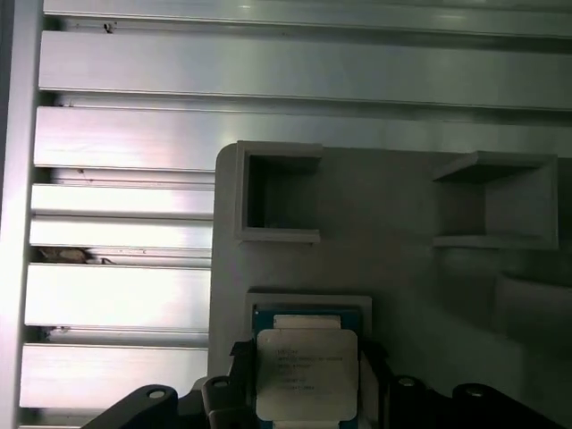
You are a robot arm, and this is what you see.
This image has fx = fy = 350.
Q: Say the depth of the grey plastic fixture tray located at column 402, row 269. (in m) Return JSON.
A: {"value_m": 0.174}
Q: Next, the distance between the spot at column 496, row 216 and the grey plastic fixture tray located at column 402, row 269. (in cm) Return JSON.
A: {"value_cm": 5.1}
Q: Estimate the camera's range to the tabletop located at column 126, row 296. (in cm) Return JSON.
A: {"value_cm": 17.7}
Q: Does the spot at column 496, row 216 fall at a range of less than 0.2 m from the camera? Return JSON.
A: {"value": true}
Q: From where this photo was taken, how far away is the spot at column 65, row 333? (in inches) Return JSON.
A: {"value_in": 7.0}
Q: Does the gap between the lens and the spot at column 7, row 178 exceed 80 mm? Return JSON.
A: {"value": true}
